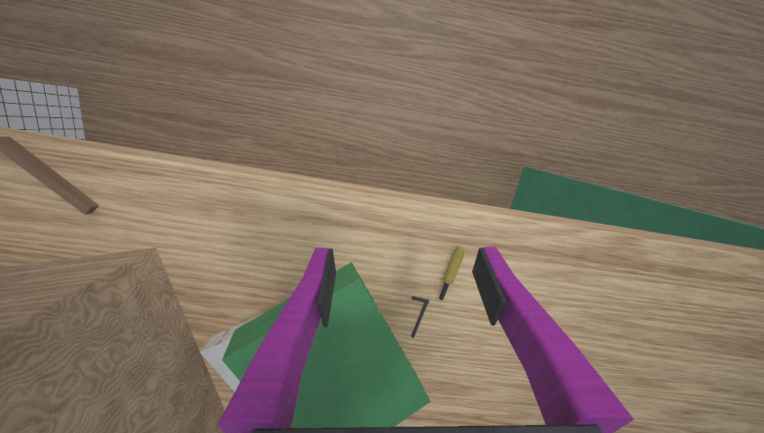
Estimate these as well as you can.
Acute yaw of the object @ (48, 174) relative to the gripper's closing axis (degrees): 48
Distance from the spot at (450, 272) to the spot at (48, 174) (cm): 29.9
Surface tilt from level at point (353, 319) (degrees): 16
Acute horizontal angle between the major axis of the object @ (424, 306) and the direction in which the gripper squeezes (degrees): 73
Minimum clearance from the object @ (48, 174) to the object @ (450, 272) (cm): 27.0
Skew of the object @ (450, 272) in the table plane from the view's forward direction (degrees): 19
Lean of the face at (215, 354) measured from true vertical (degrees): 90
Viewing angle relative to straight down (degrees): 18
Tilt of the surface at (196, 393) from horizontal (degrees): 90
